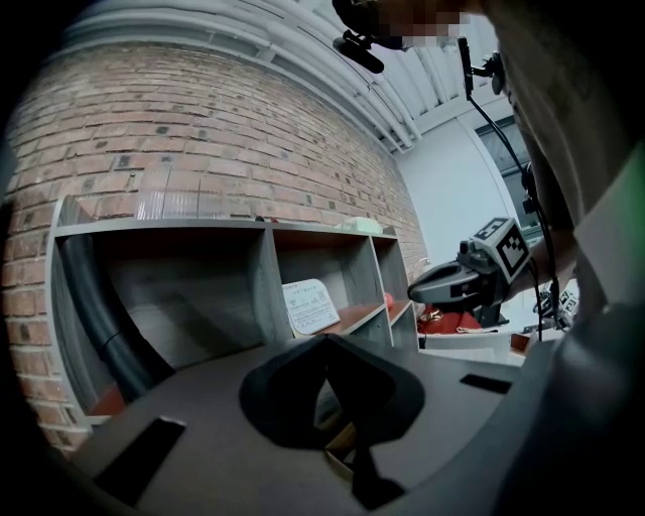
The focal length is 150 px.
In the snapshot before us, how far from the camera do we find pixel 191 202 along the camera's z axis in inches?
6.72

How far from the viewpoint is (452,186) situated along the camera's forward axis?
4.598 feet

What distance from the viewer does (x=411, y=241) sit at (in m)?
1.240

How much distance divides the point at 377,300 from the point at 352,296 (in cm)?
9.1

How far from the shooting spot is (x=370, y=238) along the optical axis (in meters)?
0.430

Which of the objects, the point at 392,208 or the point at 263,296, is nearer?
the point at 263,296

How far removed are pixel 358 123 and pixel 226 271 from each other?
176.6cm

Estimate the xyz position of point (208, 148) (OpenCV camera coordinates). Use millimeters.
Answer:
(-308, -295, 295)

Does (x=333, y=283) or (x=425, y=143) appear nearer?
(x=333, y=283)

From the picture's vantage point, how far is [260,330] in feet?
0.921

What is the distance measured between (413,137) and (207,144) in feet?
7.793

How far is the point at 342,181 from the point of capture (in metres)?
0.676

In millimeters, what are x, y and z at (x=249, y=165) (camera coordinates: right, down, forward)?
(-213, -267, 374)

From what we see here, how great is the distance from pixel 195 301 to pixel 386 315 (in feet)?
1.512

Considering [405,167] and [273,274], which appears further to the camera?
[405,167]

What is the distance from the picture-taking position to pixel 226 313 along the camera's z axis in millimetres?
259

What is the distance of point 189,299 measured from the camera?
221 millimetres
